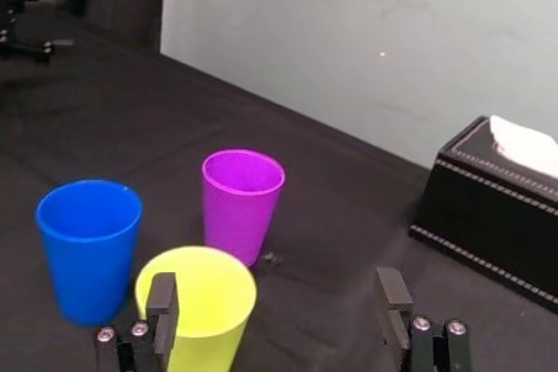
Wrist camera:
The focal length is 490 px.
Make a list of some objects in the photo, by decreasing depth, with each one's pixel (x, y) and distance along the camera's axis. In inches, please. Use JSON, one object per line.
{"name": "purple cup", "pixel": [242, 187], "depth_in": 16.2}
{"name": "blue cup", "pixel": [88, 228], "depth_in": 13.6}

